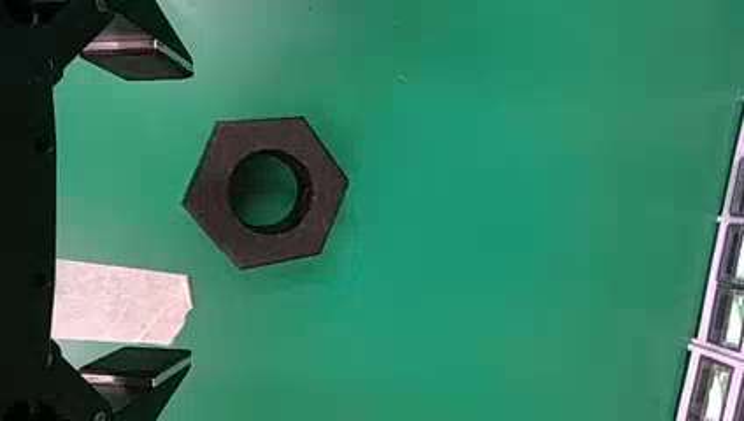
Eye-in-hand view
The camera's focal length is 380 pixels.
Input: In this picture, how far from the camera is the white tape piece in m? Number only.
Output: 0.239
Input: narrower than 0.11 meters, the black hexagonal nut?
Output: Yes.
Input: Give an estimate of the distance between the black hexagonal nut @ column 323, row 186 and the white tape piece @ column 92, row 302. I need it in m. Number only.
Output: 0.166
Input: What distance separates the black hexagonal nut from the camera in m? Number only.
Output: 0.238
